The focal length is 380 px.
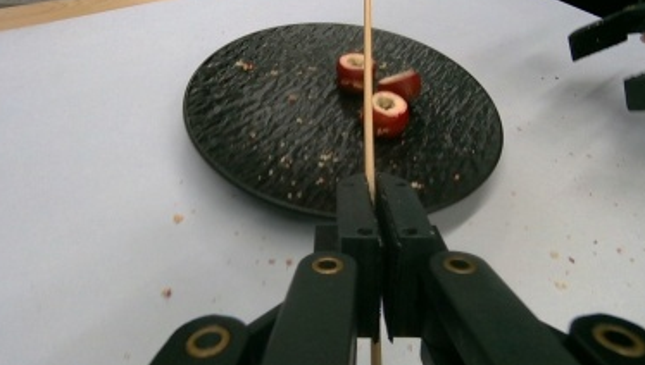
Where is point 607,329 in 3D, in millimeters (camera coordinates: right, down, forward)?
(45, 23, 57)

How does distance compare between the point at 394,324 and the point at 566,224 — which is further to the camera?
the point at 566,224

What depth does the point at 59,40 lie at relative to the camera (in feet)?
1.019

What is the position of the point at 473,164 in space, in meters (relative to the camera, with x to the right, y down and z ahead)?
(0.090, -0.011, 0.220)

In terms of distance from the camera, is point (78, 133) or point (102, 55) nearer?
point (78, 133)

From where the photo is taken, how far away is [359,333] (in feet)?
0.261

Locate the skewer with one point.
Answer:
(368, 81)

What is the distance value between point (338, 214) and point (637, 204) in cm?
25.0

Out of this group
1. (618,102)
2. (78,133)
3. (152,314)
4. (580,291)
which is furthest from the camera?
(618,102)

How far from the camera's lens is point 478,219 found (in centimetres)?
21.8

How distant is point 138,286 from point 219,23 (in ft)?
0.862

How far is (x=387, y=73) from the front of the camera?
0.970ft

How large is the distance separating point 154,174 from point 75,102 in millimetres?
95

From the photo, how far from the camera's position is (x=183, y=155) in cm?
23.4

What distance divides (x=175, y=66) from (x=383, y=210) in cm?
26.5

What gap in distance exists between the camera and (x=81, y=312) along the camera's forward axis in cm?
16.6

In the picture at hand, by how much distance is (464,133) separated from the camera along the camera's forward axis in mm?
245

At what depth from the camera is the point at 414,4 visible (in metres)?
0.419
